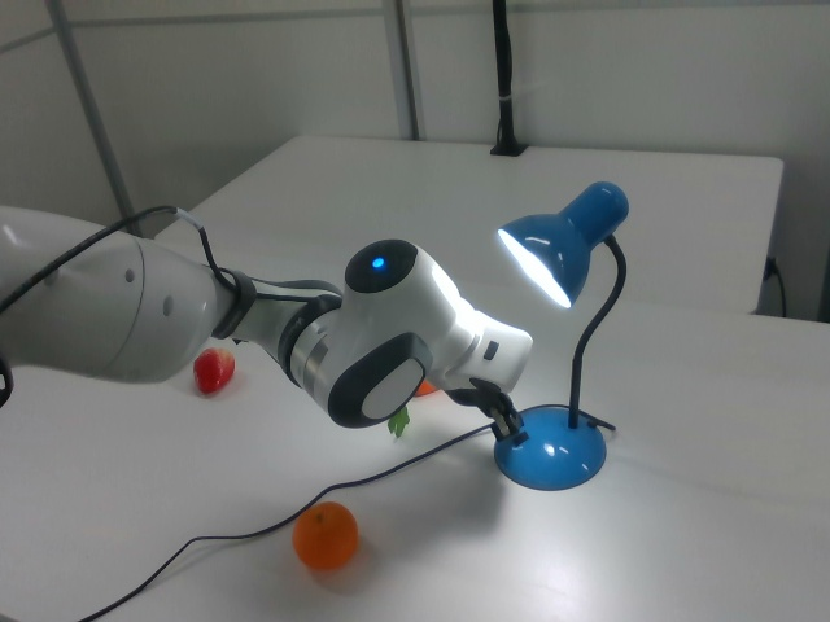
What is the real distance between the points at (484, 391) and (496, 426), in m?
0.064
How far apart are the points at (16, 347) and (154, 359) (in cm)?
9.1
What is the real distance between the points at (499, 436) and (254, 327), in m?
0.302
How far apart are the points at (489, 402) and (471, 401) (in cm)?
2.2
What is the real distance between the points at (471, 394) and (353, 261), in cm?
21.4
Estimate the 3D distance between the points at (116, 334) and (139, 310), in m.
0.023
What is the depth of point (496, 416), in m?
0.880
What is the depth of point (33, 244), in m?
0.501
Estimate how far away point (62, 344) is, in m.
0.521
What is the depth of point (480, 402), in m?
0.861
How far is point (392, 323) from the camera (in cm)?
71.5
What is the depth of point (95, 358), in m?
0.540
